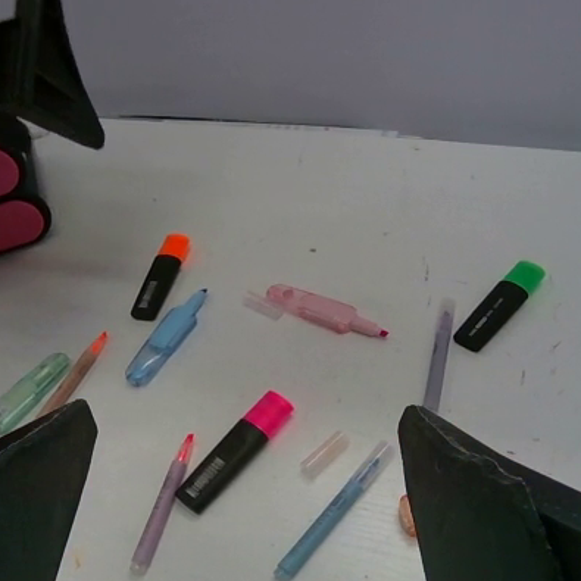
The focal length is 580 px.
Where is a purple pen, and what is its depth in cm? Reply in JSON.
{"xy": [161, 505], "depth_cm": 40.0}
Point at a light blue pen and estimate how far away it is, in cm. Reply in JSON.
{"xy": [330, 508], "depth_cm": 38.3}
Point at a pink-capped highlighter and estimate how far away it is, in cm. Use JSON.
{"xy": [236, 449], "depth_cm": 41.2}
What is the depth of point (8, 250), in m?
0.621
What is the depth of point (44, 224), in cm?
61.3
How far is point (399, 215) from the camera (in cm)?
58.1
